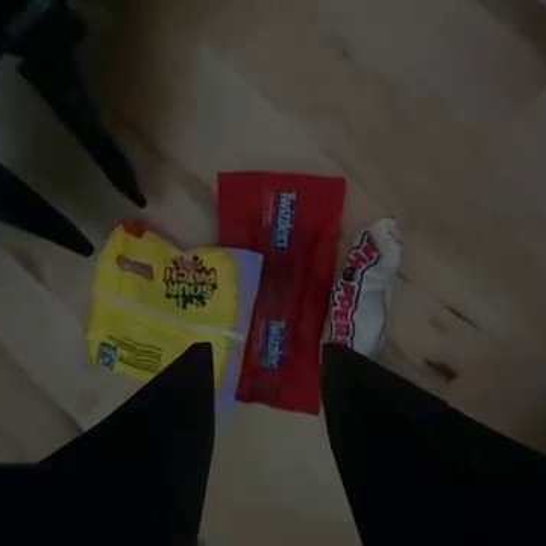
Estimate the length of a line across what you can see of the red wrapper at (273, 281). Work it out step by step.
Physical size ≈ 10.5 cm
Edge pixels: (264, 402), (282, 175)
Apparent size = √((282 − 264)² + (402 − 175)²) = 228 px
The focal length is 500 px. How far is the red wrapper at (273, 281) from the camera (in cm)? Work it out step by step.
Distance from the camera = focal length × physical size ÷ apparent size = 500 × 10.5 ÷ 228 = 23.0 cm
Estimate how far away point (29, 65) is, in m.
0.173
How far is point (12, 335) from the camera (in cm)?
25.8
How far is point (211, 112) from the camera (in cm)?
21.5
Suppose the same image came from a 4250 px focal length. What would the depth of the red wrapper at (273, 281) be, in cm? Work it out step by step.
Distance from the camera = focal length × physical size ÷ apparent size = 4250 × 10.5 ÷ 228 = 195.7 cm
